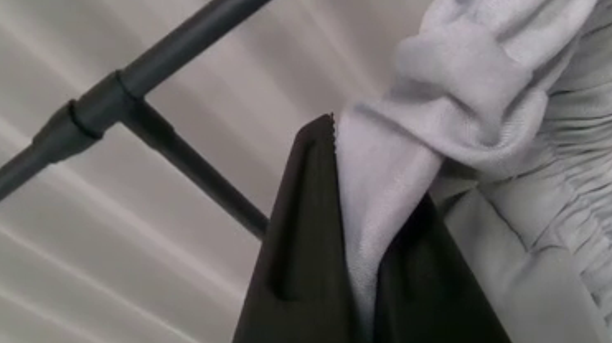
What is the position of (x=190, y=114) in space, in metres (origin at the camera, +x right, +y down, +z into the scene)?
(-0.241, -0.121, 1.116)

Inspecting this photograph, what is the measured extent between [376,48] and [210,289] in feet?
2.593

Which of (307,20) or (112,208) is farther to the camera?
(112,208)

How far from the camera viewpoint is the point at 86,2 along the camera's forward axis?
92.5 centimetres

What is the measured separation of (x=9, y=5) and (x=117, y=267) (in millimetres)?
681

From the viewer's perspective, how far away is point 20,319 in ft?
4.465

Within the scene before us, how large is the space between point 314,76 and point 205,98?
232mm

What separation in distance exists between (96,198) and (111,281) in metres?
0.242

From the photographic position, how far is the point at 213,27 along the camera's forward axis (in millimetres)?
368

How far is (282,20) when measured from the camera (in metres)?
1.028

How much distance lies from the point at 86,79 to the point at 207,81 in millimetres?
229

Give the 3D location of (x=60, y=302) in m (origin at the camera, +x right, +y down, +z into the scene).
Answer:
(-0.619, 0.330, 1.349)

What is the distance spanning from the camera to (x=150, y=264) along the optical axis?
1367 mm

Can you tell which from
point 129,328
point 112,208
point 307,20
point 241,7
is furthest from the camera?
point 129,328

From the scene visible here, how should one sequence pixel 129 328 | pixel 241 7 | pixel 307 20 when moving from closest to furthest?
pixel 241 7, pixel 307 20, pixel 129 328

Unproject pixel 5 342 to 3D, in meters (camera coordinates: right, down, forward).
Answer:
(-0.782, 0.445, 1.392)

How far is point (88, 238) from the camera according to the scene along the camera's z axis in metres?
1.264

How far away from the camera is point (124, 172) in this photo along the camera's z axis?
1.168 metres

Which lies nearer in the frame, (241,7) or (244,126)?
(241,7)

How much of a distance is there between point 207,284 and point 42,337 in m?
0.456

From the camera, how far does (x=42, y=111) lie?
1.020 metres

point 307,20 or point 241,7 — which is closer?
point 241,7

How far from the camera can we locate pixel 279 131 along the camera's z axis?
3.889 ft
